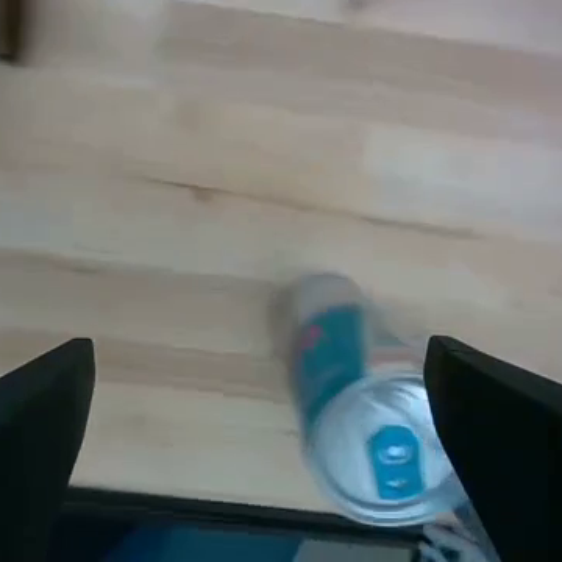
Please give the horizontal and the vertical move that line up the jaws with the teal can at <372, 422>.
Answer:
Go 3.6 centimeters right and 4.0 centimeters down.
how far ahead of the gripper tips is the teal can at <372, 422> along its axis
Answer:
Looks like 3.5 centimeters.
